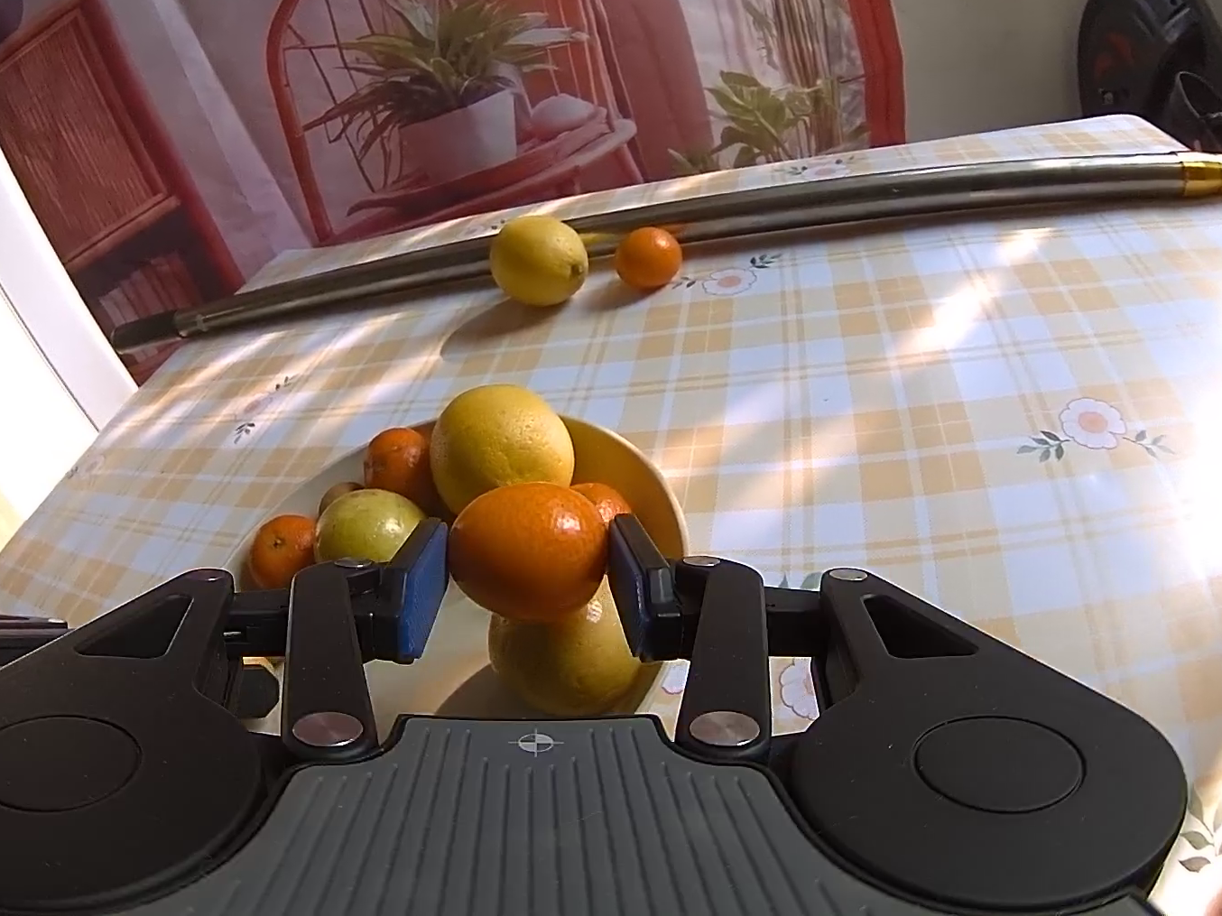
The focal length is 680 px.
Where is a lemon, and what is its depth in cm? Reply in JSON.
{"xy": [536, 258], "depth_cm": 38.9}
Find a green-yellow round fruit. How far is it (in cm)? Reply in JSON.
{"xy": [365, 522], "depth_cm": 23.9}
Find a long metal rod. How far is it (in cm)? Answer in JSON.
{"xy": [962, 189], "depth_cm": 33.6}
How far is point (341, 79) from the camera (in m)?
0.71
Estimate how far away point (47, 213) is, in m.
0.65
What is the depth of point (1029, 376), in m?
0.23
